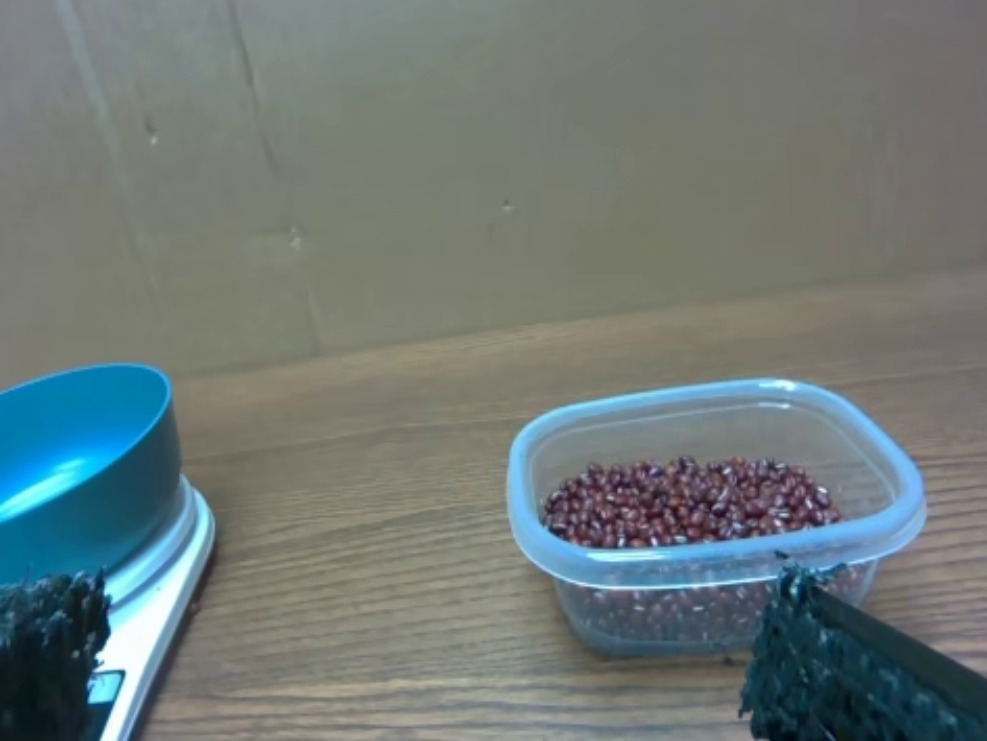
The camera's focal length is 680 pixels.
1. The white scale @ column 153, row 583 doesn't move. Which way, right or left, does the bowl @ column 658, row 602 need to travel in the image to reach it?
left
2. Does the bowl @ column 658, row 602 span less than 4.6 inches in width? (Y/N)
N
